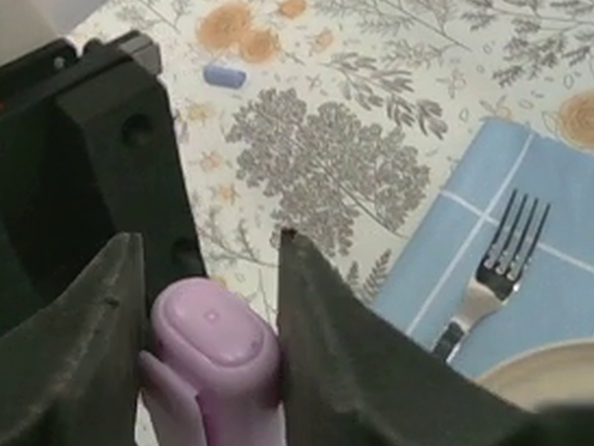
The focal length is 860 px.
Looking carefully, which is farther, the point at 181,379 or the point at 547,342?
the point at 547,342

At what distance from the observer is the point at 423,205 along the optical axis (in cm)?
51.3

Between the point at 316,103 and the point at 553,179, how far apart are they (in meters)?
0.167

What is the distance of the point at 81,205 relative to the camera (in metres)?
0.186

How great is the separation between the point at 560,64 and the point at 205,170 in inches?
9.31

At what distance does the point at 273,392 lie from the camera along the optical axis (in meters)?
0.134

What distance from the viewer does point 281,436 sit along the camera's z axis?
14.4 cm

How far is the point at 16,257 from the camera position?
16.8 centimetres

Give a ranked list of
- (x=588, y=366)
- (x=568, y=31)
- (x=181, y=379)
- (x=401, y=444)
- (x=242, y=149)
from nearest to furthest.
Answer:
(x=401, y=444) < (x=181, y=379) < (x=588, y=366) < (x=568, y=31) < (x=242, y=149)

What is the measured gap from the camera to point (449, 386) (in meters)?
0.086

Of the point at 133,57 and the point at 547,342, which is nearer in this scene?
the point at 133,57

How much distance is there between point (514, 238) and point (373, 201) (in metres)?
0.089

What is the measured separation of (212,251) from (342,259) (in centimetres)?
8.9

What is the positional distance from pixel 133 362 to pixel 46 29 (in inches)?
3.23

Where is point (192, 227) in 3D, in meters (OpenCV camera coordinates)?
(-0.024, 0.001, 0.193)

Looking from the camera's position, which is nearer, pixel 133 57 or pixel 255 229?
pixel 133 57

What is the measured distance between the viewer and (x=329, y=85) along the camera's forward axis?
57.7 cm

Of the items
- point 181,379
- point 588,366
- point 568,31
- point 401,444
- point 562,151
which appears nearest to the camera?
point 401,444

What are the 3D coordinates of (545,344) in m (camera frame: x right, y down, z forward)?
(0.125, 0.061, 0.452)

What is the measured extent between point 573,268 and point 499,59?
0.147 metres

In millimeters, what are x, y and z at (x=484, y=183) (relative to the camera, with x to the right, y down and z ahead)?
(105, -23, 496)

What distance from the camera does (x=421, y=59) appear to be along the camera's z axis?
55.9cm

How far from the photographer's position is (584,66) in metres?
0.515
